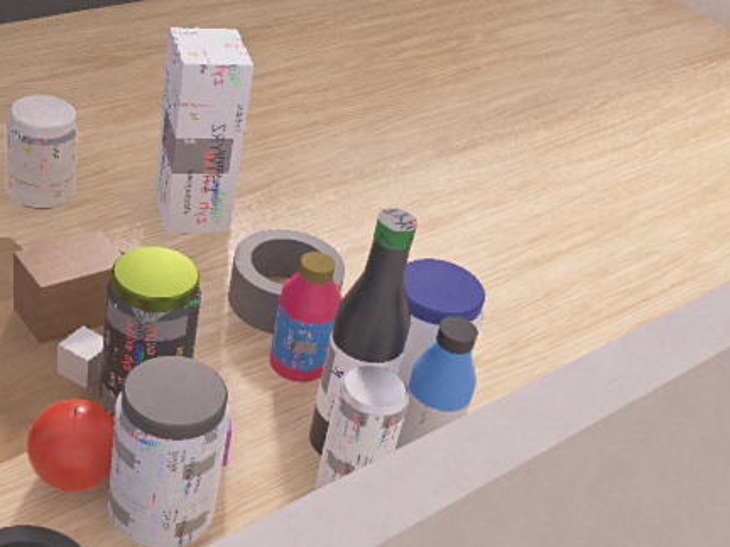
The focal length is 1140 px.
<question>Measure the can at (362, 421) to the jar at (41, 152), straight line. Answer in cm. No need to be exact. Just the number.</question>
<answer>49</answer>
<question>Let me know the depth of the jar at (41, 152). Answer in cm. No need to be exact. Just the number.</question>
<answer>112</answer>
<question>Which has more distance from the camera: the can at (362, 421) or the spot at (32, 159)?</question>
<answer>spot at (32, 159)</answer>
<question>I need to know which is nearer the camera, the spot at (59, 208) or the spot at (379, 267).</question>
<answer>spot at (379, 267)</answer>
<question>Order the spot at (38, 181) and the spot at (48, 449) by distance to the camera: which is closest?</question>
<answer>spot at (48, 449)</answer>
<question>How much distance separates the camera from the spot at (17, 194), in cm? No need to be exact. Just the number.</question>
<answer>115</answer>
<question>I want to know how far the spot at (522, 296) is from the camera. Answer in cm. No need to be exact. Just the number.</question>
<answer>121</answer>
